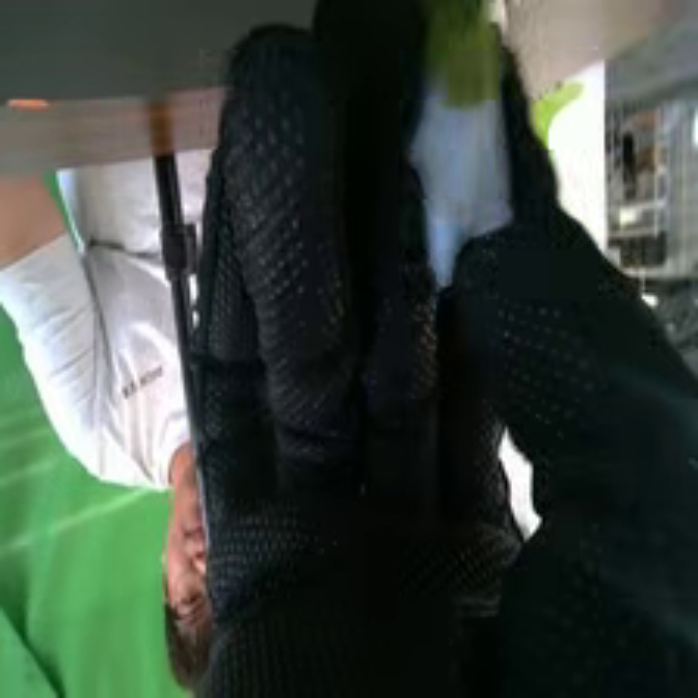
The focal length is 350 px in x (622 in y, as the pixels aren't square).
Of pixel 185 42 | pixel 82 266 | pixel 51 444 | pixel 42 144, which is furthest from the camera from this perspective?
pixel 51 444

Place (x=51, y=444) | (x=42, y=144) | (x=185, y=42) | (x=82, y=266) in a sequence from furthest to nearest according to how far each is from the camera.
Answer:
(x=51, y=444) > (x=82, y=266) > (x=42, y=144) > (x=185, y=42)

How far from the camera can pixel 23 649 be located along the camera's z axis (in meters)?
1.150

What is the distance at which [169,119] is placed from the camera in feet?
0.923

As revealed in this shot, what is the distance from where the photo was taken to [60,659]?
47.92 inches

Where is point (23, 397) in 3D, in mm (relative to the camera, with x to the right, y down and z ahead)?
(-1002, 87, 1063)

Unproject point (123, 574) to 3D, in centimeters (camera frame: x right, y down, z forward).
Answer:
(-82.4, 46.2, 125.4)

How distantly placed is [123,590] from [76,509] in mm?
232

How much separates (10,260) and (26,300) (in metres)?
0.039

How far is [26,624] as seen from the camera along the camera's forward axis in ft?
3.824

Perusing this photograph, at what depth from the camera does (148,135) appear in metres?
0.298

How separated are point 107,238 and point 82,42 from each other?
1.639 ft

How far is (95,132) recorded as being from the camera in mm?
269

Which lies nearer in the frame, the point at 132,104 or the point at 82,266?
the point at 132,104

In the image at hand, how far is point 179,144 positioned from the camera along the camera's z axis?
0.333 metres

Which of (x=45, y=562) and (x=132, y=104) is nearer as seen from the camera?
(x=132, y=104)

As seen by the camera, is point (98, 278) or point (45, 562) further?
point (45, 562)

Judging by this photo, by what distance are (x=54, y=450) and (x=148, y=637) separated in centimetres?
50.9

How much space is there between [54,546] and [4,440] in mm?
243

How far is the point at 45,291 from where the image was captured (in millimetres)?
540

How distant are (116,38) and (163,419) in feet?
1.833

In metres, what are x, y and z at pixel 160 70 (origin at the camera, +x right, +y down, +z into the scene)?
(-0.119, -0.096, 0.216)

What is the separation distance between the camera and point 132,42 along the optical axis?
186 mm
